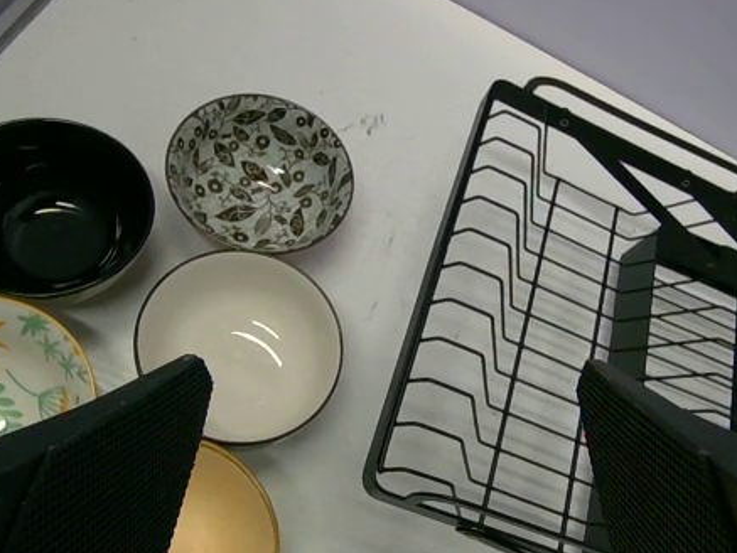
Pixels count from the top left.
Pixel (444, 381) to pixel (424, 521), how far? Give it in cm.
about 9.6cm

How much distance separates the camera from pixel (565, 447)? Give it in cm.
about 46.4cm

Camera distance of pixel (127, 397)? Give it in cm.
about 11.7cm

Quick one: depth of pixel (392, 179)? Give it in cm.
about 51.9cm

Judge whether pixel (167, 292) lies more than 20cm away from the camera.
yes

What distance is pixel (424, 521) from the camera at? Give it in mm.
about 419mm

